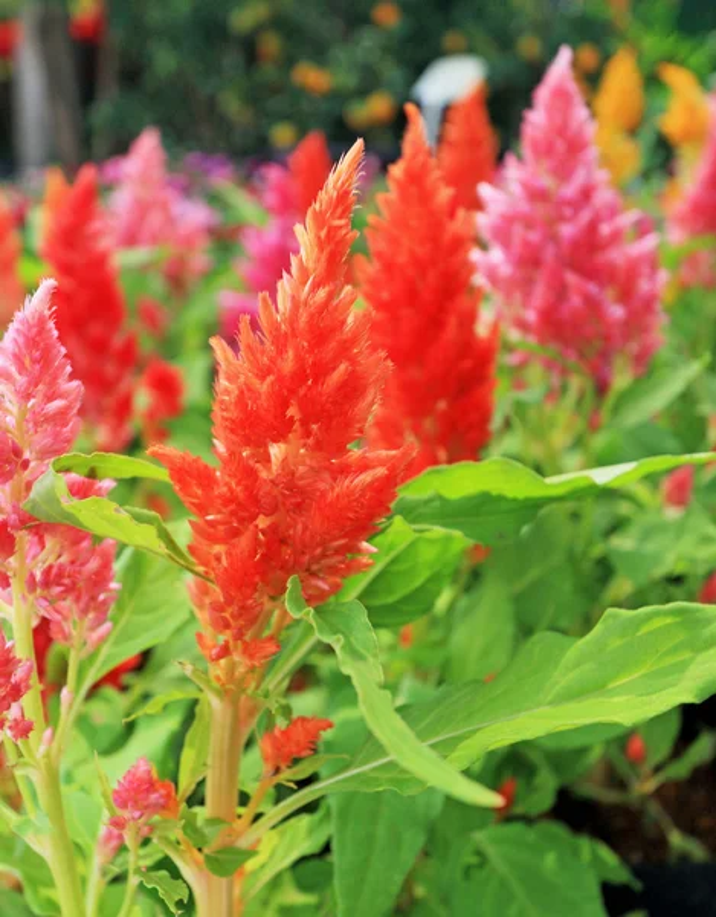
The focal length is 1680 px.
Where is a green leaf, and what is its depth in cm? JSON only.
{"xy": [377, 699], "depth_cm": 34.5}
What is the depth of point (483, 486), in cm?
43.3
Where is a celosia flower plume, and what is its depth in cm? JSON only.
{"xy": [289, 447], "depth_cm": 37.7}
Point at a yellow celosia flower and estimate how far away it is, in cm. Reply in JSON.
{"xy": [620, 92], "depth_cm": 110.9}
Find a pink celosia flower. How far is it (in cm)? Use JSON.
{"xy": [570, 240], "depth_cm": 56.0}
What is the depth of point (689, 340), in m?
0.788
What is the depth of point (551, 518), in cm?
53.7
